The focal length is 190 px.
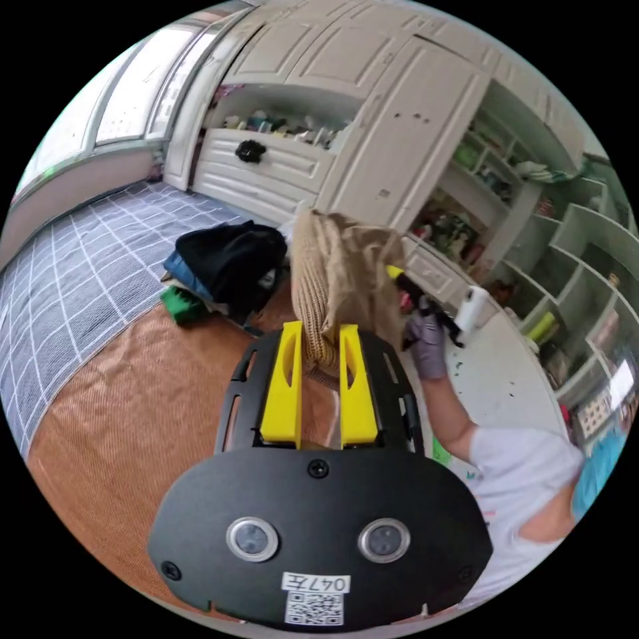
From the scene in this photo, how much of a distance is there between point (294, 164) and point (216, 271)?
5.113 feet

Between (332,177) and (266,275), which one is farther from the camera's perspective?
(332,177)

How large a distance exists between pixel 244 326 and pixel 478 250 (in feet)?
10.473

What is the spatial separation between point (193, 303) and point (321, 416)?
867mm

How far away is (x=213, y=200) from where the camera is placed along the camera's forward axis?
186.5 cm

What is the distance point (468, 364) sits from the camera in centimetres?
183.0

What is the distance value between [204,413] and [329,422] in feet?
1.820

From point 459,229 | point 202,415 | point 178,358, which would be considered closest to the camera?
point 202,415

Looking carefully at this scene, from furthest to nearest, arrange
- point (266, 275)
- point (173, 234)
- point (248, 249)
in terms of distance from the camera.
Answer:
1. point (173, 234)
2. point (266, 275)
3. point (248, 249)

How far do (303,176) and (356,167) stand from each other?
0.531 metres

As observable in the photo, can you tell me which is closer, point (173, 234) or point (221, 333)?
point (221, 333)

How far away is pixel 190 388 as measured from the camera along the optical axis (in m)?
0.641

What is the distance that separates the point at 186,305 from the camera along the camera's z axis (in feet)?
2.667

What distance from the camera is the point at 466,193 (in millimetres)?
1839

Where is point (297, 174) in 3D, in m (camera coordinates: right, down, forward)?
(-0.241, -1.512, 1.513)

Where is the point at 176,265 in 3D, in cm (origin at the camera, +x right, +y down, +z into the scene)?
(-77.3, -31.7, 79.0)

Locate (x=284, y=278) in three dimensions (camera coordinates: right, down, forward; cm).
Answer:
(-21.9, -27.1, 106.6)

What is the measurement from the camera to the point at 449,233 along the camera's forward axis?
85.68 inches

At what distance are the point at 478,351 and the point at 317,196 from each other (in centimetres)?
250.9

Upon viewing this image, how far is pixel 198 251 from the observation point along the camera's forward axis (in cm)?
74.4

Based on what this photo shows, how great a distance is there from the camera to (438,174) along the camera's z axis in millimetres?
1155

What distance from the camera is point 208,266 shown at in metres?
0.750

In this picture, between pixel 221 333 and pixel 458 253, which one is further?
pixel 458 253
